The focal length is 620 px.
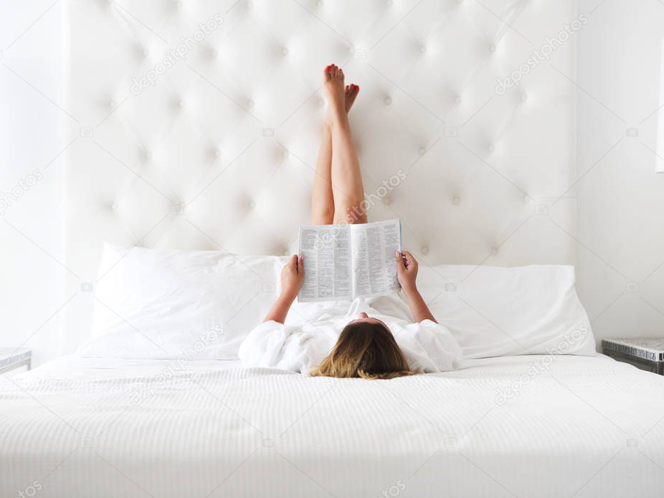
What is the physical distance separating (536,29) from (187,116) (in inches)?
51.7

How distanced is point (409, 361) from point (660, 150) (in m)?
1.24

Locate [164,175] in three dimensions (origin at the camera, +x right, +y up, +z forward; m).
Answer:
(-0.61, 0.27, 2.24)

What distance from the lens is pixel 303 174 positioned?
2.26 metres

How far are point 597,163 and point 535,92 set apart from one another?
1.26 feet

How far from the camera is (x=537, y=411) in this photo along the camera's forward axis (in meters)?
1.17

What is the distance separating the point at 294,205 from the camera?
226cm

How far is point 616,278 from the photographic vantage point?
243cm

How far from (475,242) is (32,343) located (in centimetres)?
169

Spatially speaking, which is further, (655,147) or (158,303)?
(655,147)

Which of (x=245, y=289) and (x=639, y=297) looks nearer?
(x=245, y=289)

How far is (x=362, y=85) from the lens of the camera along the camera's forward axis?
2282mm

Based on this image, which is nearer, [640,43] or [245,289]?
[245,289]

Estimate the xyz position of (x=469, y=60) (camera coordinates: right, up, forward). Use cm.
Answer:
(50, 69, 229)

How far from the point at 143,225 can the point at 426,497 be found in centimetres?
154

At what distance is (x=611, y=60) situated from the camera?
2.41 m

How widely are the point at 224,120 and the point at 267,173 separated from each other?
0.25m

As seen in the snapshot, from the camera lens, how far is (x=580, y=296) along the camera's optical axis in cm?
241

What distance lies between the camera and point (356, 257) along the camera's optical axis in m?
1.94

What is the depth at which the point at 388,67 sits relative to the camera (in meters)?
2.28

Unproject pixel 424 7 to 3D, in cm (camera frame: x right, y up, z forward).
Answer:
(34, 89, 229)
